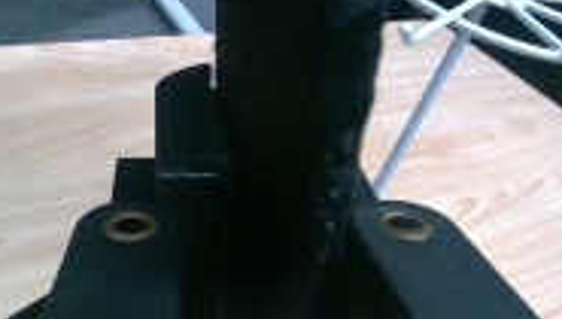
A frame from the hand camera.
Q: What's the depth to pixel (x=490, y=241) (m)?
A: 0.491 m
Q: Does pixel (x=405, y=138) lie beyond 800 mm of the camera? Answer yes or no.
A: no
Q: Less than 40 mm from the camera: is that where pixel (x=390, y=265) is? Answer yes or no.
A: no
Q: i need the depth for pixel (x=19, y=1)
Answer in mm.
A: 1645 mm
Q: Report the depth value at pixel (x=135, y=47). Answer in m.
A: 0.546 m
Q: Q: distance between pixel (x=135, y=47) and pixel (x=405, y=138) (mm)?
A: 302 mm
